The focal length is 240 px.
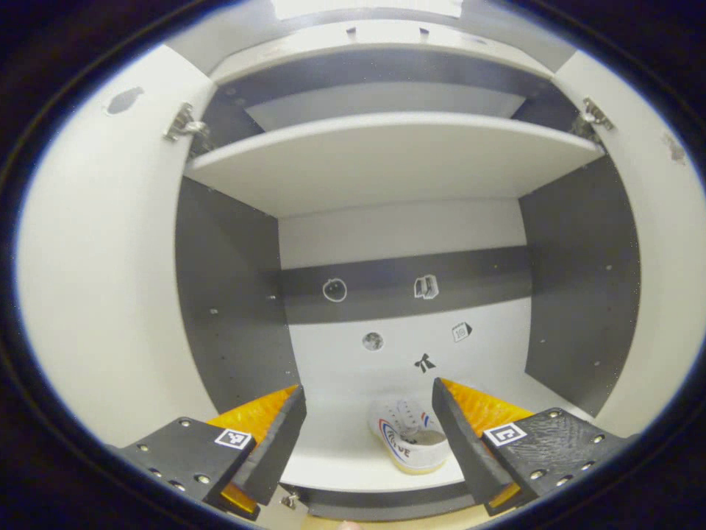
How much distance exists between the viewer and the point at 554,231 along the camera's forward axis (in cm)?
31.1

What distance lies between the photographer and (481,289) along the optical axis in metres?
0.418

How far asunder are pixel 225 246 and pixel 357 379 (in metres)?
0.385

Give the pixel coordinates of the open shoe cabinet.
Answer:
(573, 272)

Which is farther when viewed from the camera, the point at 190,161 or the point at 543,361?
the point at 543,361

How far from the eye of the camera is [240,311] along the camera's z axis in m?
0.297

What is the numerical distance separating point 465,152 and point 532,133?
0.099 metres

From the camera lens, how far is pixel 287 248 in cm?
45.7

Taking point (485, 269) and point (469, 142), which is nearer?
point (469, 142)

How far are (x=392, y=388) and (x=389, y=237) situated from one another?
358mm

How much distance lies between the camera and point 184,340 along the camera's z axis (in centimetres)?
16.6

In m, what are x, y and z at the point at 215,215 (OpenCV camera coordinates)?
(-0.178, -0.073, 0.261)

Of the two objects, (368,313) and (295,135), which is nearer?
(295,135)

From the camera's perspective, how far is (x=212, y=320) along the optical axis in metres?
0.231

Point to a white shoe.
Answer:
(412, 444)

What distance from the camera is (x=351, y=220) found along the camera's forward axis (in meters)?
0.444

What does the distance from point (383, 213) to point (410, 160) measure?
6.76 inches

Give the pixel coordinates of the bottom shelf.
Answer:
[337, 448]

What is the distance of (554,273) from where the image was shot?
1.062 ft

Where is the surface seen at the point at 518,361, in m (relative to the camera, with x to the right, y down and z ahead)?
(0.386, 0.258, 0.406)
